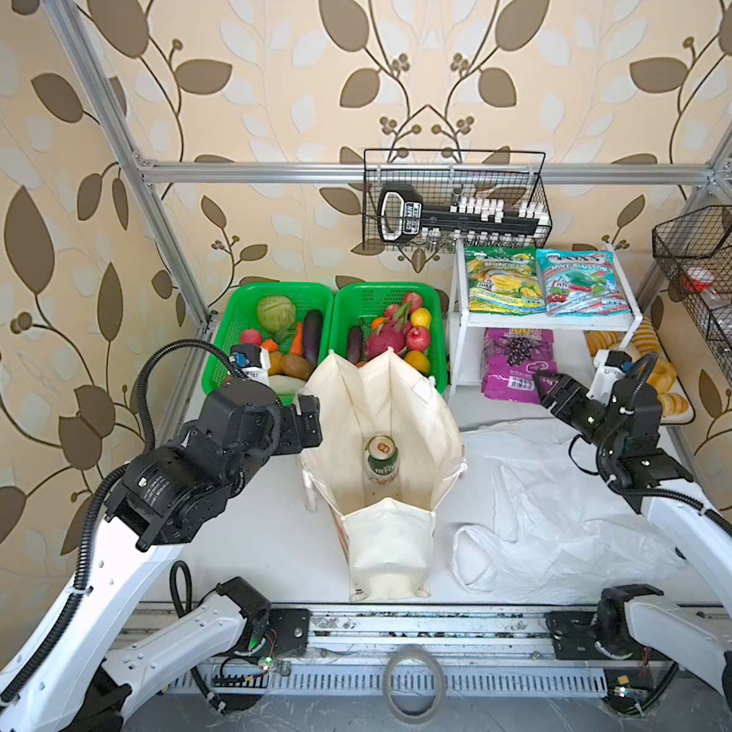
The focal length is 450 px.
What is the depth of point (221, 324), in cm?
109.3
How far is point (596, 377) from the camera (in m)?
0.727
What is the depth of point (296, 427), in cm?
55.9
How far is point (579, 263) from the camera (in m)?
0.802
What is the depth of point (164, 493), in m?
0.398
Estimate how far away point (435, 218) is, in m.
0.854
